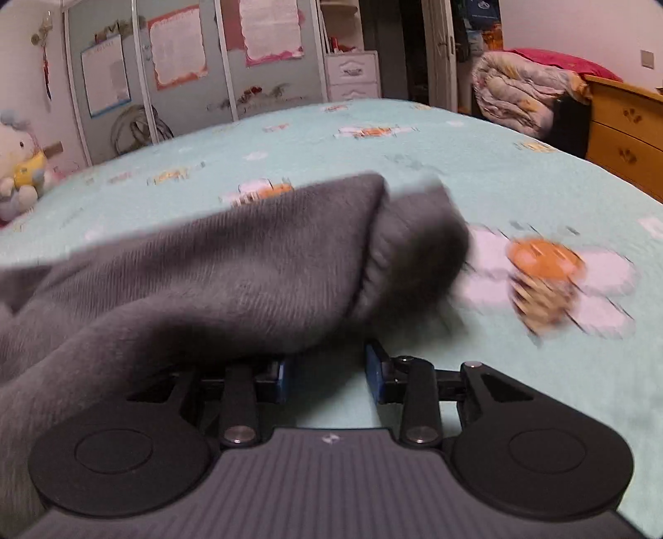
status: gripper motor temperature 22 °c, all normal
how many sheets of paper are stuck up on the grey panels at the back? there are three sheets stuck up there.
depth of the folded quilt near (518, 95)
Use a full sentence. The distance between the lens and the folded quilt near (518, 95) is 38.9 inches.
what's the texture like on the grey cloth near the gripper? it has a fine ribbed knit texture.
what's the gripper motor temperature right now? 22 °c
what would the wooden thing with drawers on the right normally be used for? storing clothes or other things
